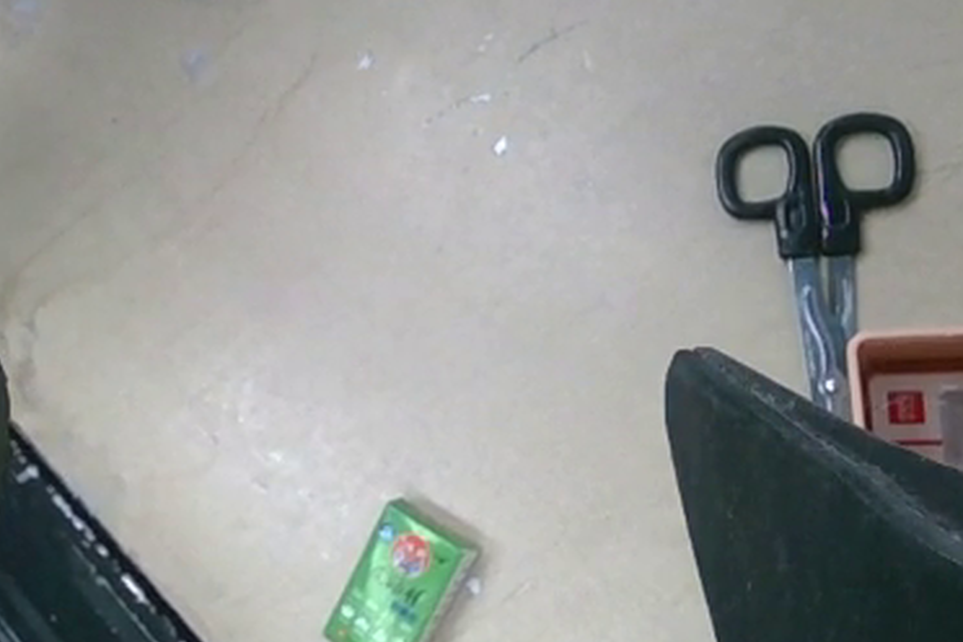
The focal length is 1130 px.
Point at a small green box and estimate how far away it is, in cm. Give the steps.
Location: (412, 560)
Edges: (355, 570), (441, 618)
Size in the image = √((441 − 355)² + (618 − 570)²) = 98 px
True size ≈ 3.6 cm
Depth = focal length × true size ÷ size in the image = 1130 × 3.6 ÷ 98 = 41.5 cm
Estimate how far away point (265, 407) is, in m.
0.46
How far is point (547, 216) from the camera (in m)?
0.42
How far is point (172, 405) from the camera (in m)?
0.48
